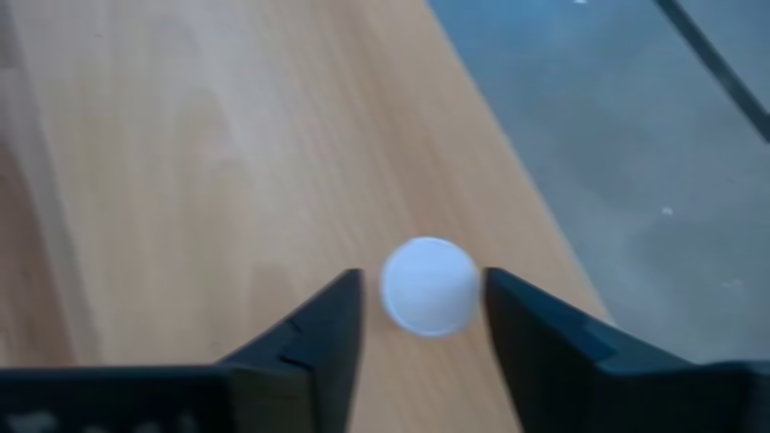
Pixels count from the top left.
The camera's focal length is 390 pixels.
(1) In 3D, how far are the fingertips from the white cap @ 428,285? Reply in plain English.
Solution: About 0.007 m.
